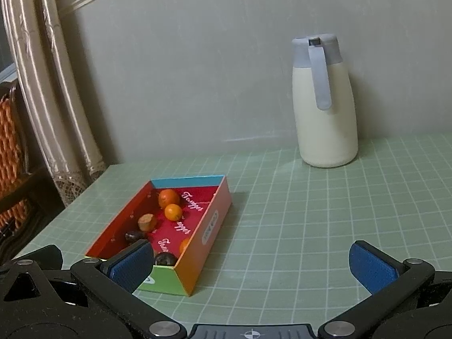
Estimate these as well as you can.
In terms of the image's left and right, which way does the grey lid seen at (329, 40) go to reach the orange seen at (173, 211)? Format: JSON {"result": "left"}
Toward the white thermos jug seen at (322, 92): must the orange seen at (173, 211) shift left or right in the frame? Format: JSON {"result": "right"}
As seen in the frame, should the orange seen at (173, 211) be carried up or down to reach the grey lid seen at (329, 40)? Format: JSON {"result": "up"}
